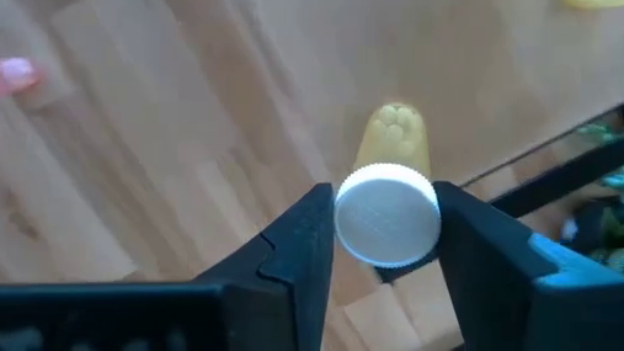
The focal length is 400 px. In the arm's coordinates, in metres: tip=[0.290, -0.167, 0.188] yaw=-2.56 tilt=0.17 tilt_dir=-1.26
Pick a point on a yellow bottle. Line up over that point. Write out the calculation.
Yellow bottle: at (388, 197)
Where the gripper would land: (388, 199)
Gap right in the image ≈ -0.003 m
Gap up in the image ≈ 0.007 m
Image right, in the arm's axes = (cos(yaw), sin(yaw)) = (cos(-2.56), sin(-2.56)) = (-0.836, -0.549)
Image up, in the arm's axes = (-sin(yaw), cos(yaw)) = (0.549, -0.836)
Move = gap right × image right + gap up × image up = -0.003 × (-0.836, -0.549) + 0.007 × (0.549, -0.836) = (0.006, -0.004) m
Goal = tip + move = (0.290, -0.167) + (0.006, -0.004) = (0.296, -0.171) m
Length of the move = √(0.006² + (-0.004)²) = 0.007 m
Already lined up (within 0.02 m)? 0.007 < 0.02, so yes
